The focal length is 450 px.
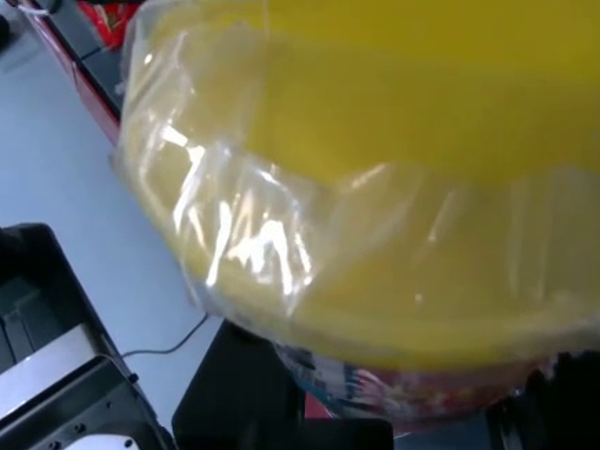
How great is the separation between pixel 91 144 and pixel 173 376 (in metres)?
1.09

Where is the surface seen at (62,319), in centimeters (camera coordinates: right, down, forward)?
(-26.5, 10.7, 53.5)

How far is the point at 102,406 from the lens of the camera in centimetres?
49.3

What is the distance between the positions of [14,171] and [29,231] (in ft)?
5.38

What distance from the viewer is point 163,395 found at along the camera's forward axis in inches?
52.49

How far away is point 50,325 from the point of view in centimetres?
53.3

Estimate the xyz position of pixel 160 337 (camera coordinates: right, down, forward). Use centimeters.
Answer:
(-41.5, 34.0, 140.8)

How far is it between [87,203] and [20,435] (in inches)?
56.36

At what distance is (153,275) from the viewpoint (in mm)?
1523

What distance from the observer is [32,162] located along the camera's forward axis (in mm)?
2003

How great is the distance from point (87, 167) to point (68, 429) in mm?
1579

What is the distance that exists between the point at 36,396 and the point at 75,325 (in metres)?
0.08

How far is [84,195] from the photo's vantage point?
180.5 cm

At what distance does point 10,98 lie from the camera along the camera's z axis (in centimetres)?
231.8

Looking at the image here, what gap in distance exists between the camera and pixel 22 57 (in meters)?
2.48

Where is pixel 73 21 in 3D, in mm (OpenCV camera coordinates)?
(-310, -282, 651)

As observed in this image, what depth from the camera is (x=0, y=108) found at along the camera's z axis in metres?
2.29
